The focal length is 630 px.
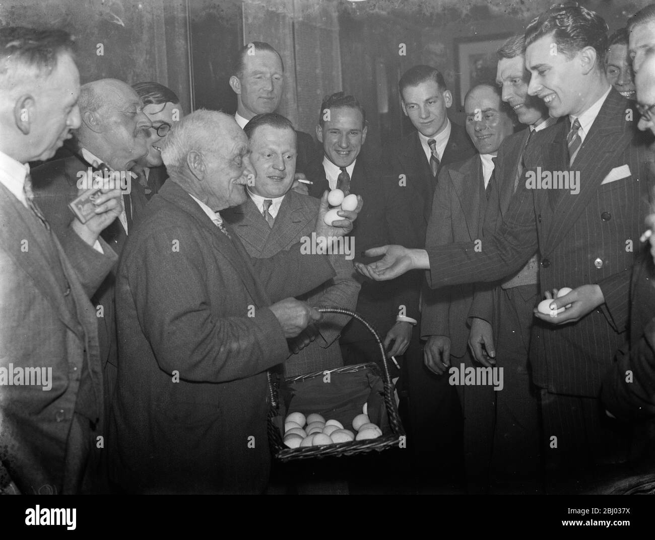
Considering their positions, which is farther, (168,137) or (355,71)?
(355,71)

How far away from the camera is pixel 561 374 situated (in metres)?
2.77

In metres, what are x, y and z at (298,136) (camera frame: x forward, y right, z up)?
(3.29, -0.15, 0.70)

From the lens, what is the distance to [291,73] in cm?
319

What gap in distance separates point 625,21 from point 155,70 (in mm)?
2184

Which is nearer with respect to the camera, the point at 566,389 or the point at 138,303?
the point at 138,303

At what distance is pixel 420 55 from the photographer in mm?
3098

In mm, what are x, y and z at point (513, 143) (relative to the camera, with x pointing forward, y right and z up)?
(2990, 885, 603)

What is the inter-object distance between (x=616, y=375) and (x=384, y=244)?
4.09ft

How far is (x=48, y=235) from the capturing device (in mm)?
2293

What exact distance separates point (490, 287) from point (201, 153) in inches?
60.1

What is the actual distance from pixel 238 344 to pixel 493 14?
6.33ft

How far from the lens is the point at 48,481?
2.32 metres

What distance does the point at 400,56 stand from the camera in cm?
310

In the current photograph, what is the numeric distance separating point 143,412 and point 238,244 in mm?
776

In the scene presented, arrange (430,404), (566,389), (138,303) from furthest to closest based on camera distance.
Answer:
(430,404) → (566,389) → (138,303)

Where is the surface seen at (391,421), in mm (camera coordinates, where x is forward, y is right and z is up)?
(2418, 246, -586)

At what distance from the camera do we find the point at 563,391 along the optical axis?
109 inches

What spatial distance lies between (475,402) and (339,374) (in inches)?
30.1

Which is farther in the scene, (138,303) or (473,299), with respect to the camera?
(473,299)

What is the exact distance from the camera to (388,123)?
3.29m

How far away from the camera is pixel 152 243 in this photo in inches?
91.3

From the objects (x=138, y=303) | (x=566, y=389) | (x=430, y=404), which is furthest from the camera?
(x=430, y=404)
